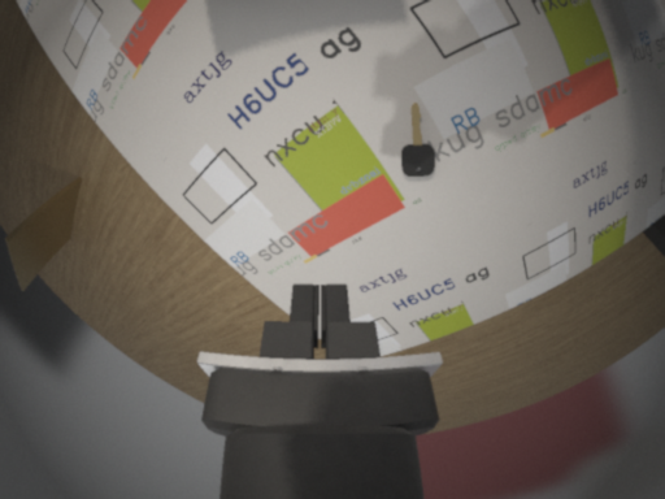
[request] Given 12 centimetres, is the key at column 417, row 151 nearer the camera than that?
a) No b) Yes
[reply] a
[request] Which sits in front relative to the camera, the spot at pixel column 177, row 186 or the spot at pixel column 303, row 13?
a) the spot at pixel column 177, row 186 b) the spot at pixel column 303, row 13
[reply] b
[request] Of the spot at pixel column 173, row 332 and the spot at pixel column 388, row 189, which one is farther from the camera?
a) the spot at pixel column 388, row 189 b) the spot at pixel column 173, row 332
[reply] b
[request] Measure how far the key at column 417, row 151 and the spot at pixel column 303, row 13 are from each other.
a) 11.7 centimetres b) 2.9 centimetres c) 1.4 centimetres d) 5.8 centimetres
[reply] a
